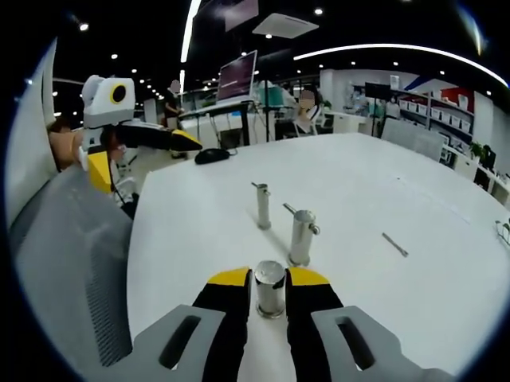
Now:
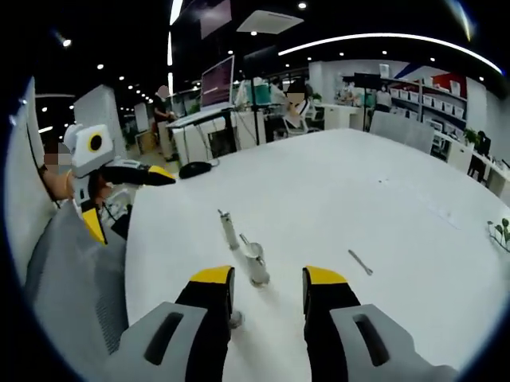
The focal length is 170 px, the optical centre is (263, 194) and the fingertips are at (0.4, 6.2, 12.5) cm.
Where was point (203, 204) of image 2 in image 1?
[220, 190]
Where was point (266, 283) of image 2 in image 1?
[305, 265]
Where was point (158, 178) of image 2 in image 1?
[183, 142]
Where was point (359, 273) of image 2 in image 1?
[393, 255]
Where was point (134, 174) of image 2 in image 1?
[154, 136]
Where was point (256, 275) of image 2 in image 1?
[296, 255]
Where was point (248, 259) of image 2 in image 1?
[296, 229]
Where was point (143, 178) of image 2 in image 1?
[164, 141]
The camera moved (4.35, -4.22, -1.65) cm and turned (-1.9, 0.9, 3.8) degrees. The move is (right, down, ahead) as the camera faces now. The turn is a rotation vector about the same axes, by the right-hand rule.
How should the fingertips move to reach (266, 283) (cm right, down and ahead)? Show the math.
In image 1: (305, 265)
Lens distortion: too large to triangulate
Depth by eye ≈ 19.0 cm
Right of the camera ≈ 0.4 cm
Down from the camera ≈ 11.1 cm
From the fingertips = (right, down, depth) − fingertips = (0.4, 11.1, 19.0) − (0.4, 6.2, 12.5) = (0.0, 4.9, 6.5) cm
Between the fingers? no
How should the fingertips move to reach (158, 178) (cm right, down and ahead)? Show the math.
In image 1: (183, 142)
Lens distortion: too large to triangulate
Depth by eye ≈ 21.7 cm
Right of the camera ≈ -15.5 cm
Down from the camera ≈ -2.4 cm
From the fingertips = (right, down, depth) − fingertips = (-15.5, -2.4, 21.7) − (0.4, 6.2, 12.5) = (-15.9, -8.6, 9.2) cm
Between the fingers? no
